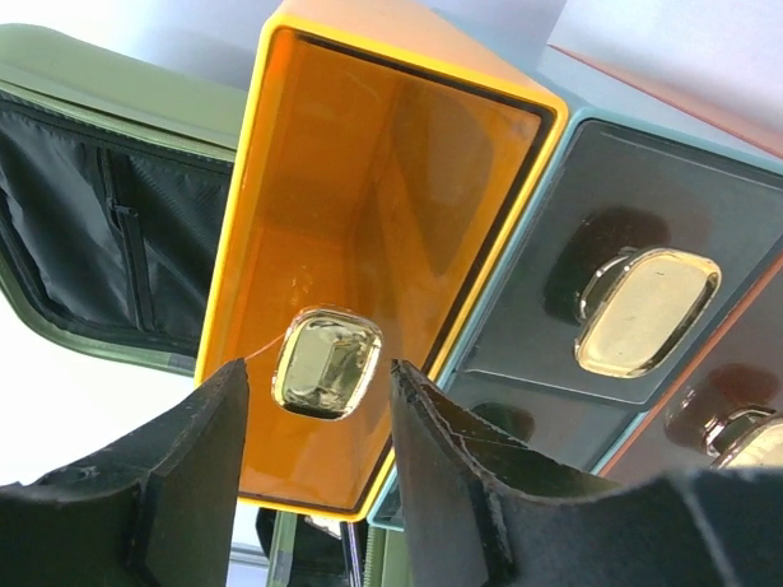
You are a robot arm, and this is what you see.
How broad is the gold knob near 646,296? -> roughly 3 centimetres
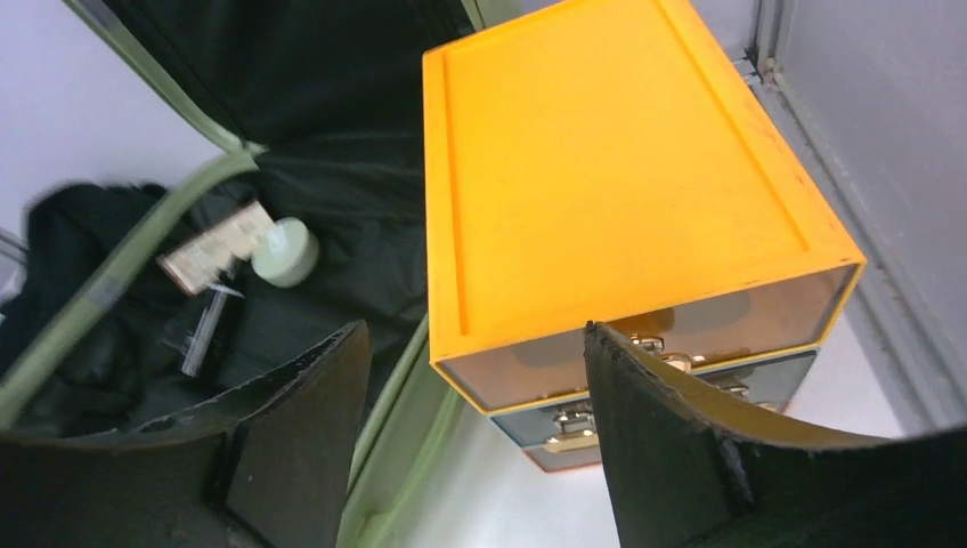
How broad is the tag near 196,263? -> roughly 5 centimetres
